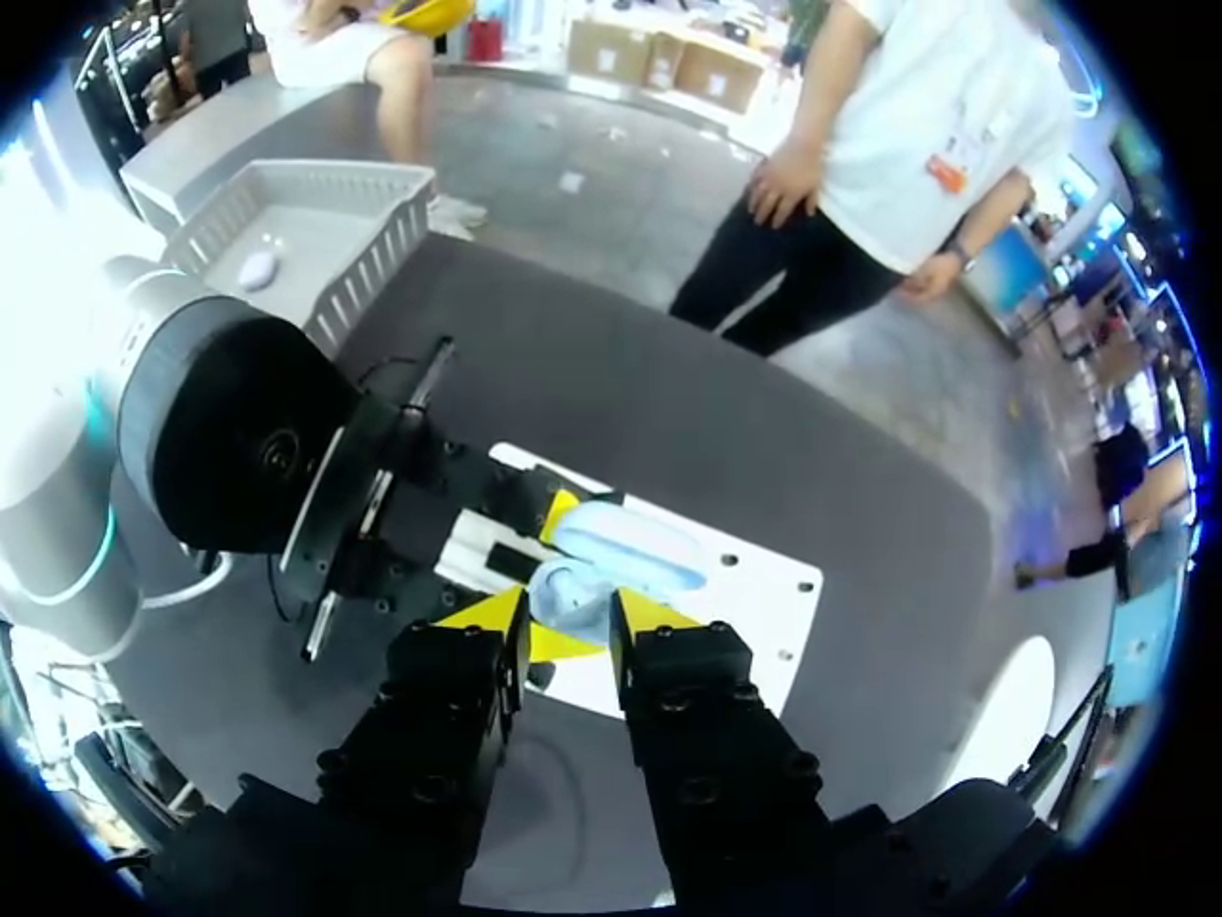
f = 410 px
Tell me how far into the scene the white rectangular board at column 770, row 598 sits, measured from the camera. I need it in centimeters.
Its depth is about 28.5 cm.
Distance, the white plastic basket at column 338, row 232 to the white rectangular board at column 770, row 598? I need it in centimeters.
It's about 57.2 cm.
